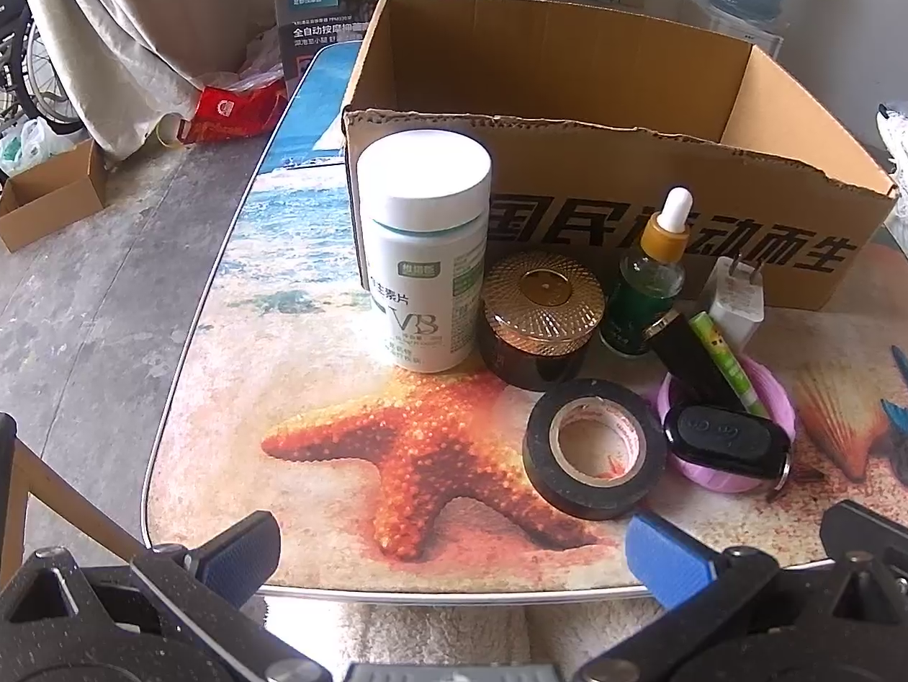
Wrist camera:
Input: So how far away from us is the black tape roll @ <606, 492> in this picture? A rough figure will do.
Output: 23 cm.
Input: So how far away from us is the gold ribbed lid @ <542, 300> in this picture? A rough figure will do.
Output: 24 cm.
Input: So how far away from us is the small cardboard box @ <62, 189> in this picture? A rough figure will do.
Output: 100 cm.
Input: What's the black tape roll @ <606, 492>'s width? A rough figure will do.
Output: 7 cm.
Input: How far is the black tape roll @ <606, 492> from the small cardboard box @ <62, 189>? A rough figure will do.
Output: 140 cm.
